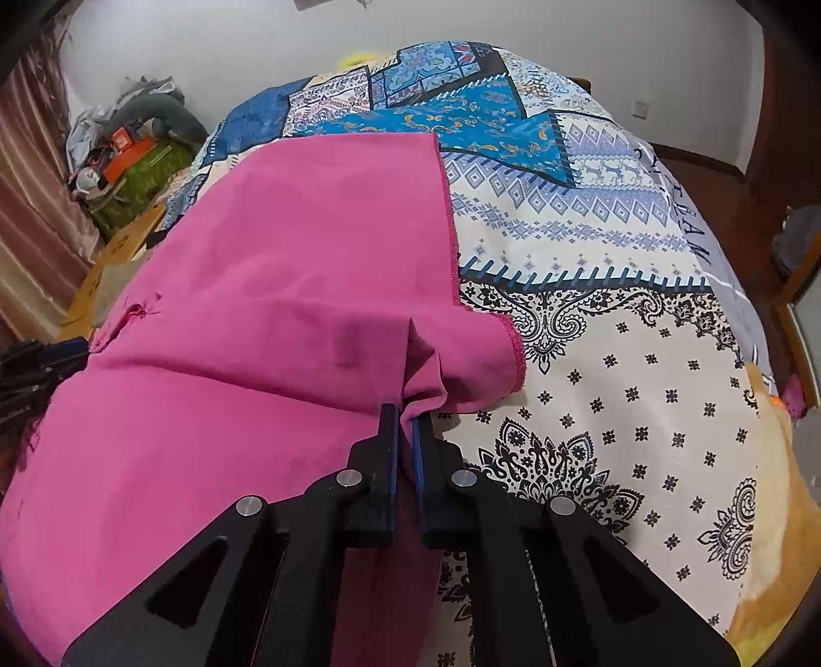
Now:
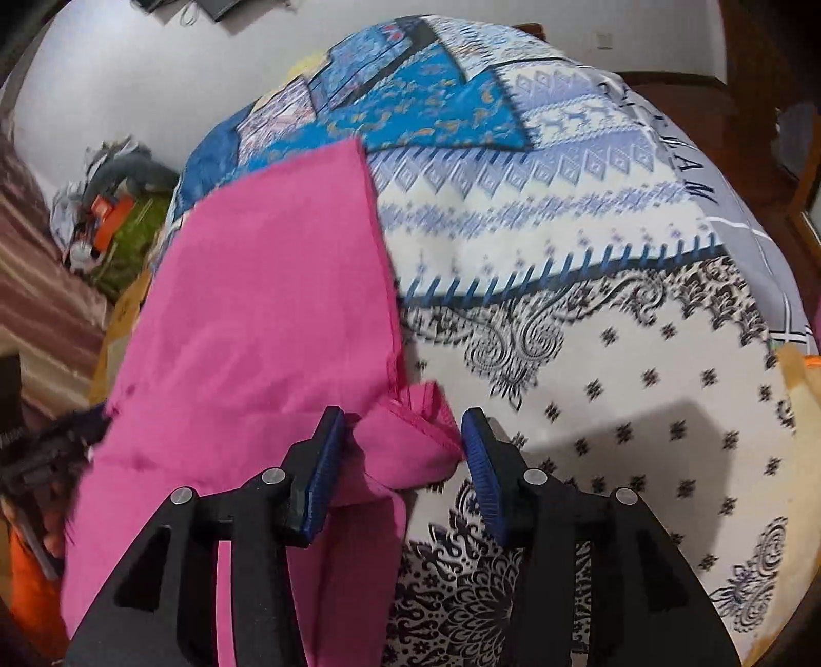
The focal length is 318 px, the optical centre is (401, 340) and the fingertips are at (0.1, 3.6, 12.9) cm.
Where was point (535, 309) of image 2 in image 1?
[565, 301]
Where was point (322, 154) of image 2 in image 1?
[402, 138]
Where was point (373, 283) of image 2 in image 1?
[442, 250]
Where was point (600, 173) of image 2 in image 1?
[624, 218]
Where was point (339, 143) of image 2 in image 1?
[418, 134]
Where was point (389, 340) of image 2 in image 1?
[450, 297]
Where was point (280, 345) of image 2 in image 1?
[345, 280]
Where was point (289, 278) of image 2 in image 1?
[364, 229]
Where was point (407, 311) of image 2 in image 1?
[462, 281]
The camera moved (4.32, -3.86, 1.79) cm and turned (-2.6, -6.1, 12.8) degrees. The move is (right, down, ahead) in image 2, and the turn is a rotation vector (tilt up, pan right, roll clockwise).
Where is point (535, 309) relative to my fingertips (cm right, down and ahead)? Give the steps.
In image 1: (565, 301)
Lens distortion: too large to triangulate
Depth by eye ≈ 13.7 cm
Right of the camera ≈ 6.2 cm
Down from the camera ≈ -1.4 cm
Offset = (right, down, depth) − fingertips = (6.2, -1.4, 13.7) − (0.1, 3.6, 12.9) = (6.1, -5.0, 0.8) cm
Between the fingers? no
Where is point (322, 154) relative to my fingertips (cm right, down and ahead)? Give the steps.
In image 1: (402, 138)
Lens distortion: too large to triangulate
Depth by eye ≈ 19.8 cm
Right of the camera ≈ -5.8 cm
Down from the camera ≈ -13.5 cm
Offset = (right, down, depth) − fingertips = (-5.8, -13.5, 19.8) − (0.1, 3.6, 12.9) = (-5.9, -17.1, 6.9) cm
Between the fingers? no
